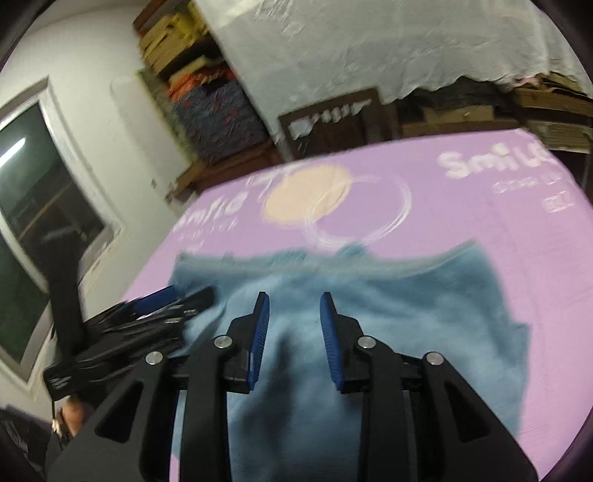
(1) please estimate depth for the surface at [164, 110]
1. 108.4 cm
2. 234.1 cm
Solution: 1.
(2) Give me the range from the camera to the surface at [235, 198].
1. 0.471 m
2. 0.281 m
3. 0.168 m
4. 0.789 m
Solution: 1.
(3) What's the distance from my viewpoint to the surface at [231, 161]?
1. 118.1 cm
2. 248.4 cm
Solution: 1.
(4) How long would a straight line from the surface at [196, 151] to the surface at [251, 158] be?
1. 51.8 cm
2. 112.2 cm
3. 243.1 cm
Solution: 1.
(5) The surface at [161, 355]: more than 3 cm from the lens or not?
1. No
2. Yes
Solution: 2.
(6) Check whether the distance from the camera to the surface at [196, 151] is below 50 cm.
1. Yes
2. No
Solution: 2.
